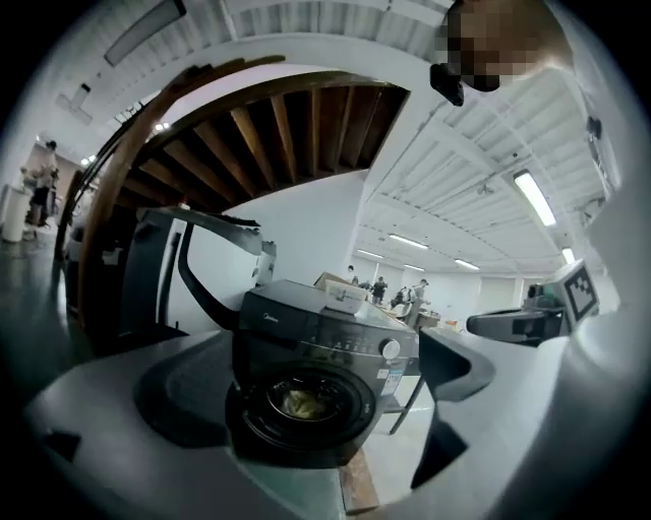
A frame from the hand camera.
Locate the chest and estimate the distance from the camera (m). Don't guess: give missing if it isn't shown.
missing

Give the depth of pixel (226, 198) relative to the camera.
Roughly 1.54 meters

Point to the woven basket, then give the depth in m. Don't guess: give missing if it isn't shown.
missing

